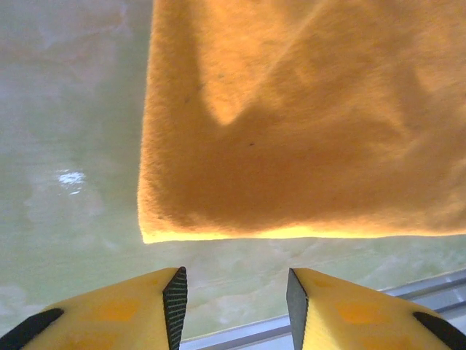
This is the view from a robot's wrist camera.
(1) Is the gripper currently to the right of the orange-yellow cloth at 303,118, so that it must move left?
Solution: no
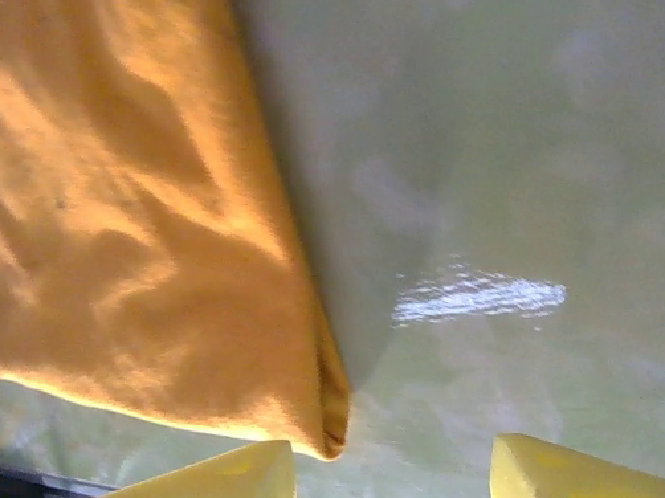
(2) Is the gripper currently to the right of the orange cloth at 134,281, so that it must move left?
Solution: yes
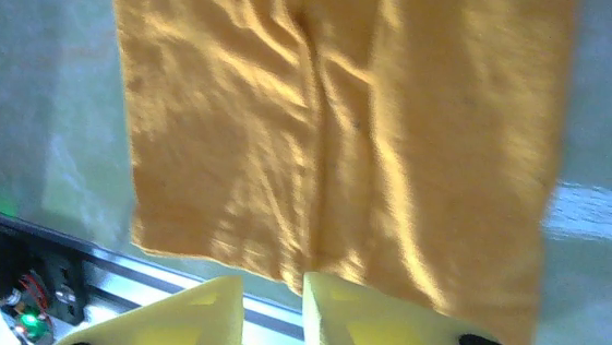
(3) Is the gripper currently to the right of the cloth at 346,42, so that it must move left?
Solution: no
